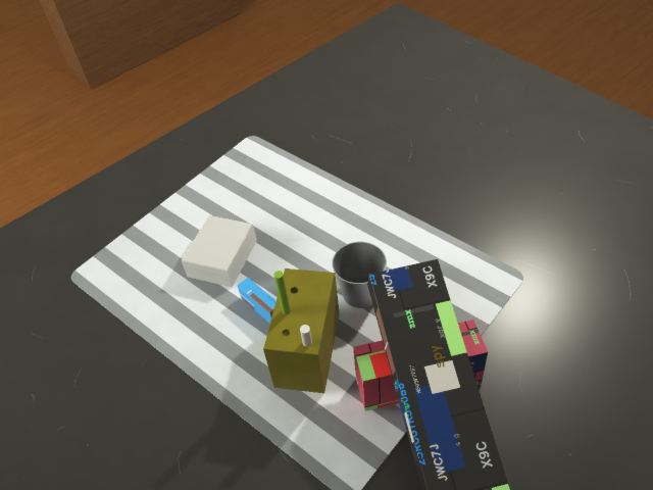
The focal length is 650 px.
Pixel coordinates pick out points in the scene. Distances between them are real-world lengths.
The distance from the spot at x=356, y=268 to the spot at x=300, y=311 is 120 mm.
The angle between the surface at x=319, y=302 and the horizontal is 0 degrees.
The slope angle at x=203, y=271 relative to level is 89 degrees.
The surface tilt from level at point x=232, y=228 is 0 degrees.
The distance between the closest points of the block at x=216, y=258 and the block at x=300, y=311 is 76 mm.
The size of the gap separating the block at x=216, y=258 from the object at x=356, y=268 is 114 mm.
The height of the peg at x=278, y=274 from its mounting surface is 55 mm.
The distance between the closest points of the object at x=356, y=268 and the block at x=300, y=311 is 8 mm.
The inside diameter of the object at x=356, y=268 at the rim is 53 mm.
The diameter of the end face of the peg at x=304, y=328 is 9 mm.
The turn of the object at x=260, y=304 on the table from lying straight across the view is 46 degrees.
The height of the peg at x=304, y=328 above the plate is 22 mm.
